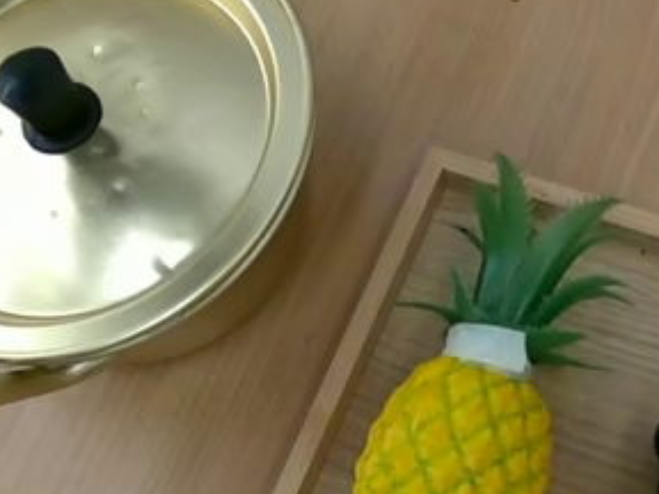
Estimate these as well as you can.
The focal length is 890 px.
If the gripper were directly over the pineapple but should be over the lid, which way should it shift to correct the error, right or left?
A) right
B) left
B)
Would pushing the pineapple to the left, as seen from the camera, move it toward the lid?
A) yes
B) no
A)
